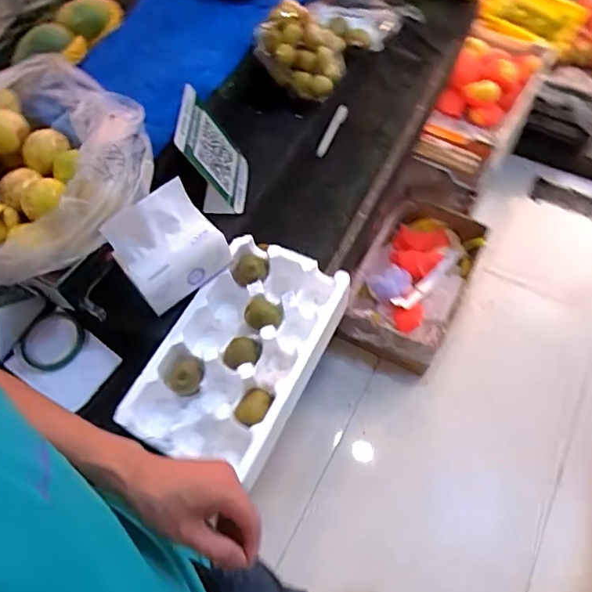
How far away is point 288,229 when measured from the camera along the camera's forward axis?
0.88 metres

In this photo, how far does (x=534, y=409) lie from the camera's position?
152.7 cm

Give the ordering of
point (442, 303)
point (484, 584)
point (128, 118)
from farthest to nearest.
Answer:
1. point (442, 303)
2. point (484, 584)
3. point (128, 118)

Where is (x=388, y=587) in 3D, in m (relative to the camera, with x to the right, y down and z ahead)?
(0.234, 0.741, 1.328)

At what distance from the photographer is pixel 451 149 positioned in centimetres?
154.1

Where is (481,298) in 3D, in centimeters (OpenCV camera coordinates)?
(58.0, 0.8, 162.9)

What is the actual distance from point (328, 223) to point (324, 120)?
8.38 inches

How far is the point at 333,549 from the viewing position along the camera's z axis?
4.617 feet

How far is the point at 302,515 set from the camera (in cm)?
147.8

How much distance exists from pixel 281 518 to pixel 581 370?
1.02 metres

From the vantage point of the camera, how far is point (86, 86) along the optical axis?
836 mm

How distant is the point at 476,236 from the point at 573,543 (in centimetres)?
91.1

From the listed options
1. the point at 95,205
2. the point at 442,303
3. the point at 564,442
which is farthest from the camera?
the point at 442,303

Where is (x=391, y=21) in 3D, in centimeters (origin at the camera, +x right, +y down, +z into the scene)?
(19.2, -54.9, 103.6)

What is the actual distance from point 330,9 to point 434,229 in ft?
3.06

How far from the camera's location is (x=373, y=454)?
154.3cm

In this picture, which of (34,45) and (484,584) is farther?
(484,584)

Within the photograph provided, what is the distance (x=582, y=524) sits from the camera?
137.4 centimetres

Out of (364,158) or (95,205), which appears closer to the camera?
(95,205)

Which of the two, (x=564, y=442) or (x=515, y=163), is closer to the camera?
(x=564, y=442)

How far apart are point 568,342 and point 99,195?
1.51m

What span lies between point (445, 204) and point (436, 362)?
61.4 cm

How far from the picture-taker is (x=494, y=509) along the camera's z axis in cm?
139.1
